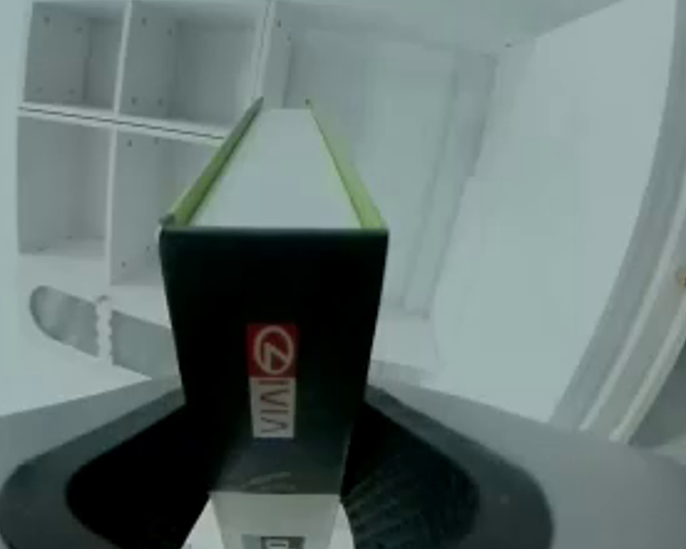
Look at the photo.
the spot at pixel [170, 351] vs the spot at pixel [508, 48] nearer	The spot at pixel [508, 48].
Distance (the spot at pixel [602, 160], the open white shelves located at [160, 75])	0.91 m.
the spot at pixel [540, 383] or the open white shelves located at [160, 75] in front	The spot at pixel [540, 383].
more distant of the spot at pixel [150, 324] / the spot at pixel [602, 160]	The spot at pixel [150, 324].
